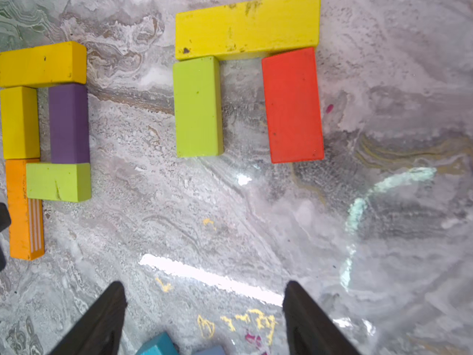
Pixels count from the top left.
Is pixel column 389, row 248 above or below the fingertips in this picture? Above
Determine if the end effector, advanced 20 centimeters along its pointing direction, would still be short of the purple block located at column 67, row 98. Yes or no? No
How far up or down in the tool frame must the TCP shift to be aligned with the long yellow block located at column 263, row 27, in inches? Up 3.4 inches
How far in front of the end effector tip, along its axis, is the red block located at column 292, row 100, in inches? 3.1 inches
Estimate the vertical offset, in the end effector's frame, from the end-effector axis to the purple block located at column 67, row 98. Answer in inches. Up 1.5 inches
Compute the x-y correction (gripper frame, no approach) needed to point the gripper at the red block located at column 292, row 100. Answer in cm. Right 5.2 centimeters, up 5.0 centimeters
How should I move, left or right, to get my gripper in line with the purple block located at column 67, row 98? Left
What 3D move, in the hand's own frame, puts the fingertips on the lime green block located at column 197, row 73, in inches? Left 0.2 inches, up 2.4 inches, forward 4.1 inches
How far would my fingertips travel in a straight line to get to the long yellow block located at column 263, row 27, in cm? 13.7 centimeters
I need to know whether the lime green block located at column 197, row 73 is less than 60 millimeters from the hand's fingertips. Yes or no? No
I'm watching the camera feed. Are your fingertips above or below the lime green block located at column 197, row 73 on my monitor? Below
